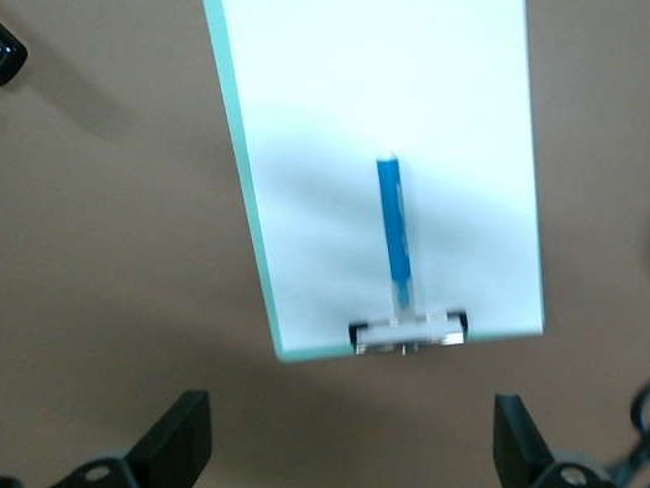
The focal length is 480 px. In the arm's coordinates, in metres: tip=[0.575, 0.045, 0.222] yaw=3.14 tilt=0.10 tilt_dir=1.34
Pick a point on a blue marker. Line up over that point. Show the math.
Blue marker: pixel (387, 165)
Spot straight below the gripper: (378, 246)
Gap right in the picture ~ 0.008 m
Gap up in the picture ~ 0.064 m
Picture right, in the arm's axes = (cos(yaw), sin(yaw)) = (cos(3.14), sin(3.14)) = (-1.000, 0.002)
Picture up, in the arm's axes = (-sin(yaw), cos(yaw)) = (-0.002, -1.000)
Move = gap right * picture right + gap up * picture up = 0.008 * (-1.000, 0.002) + 0.064 * (-0.002, -1.000) = (-0.008, -0.064) m
Goal = tip + move = (0.575, 0.045) + (-0.008, -0.064) = (0.567, -0.019) m
Distance to move = sqrt((-0.008)**2 + (-0.064)**2) = 0.064 m
Lined up to begin with (within 0.02 m)? 0.064 >= 0.02, so no
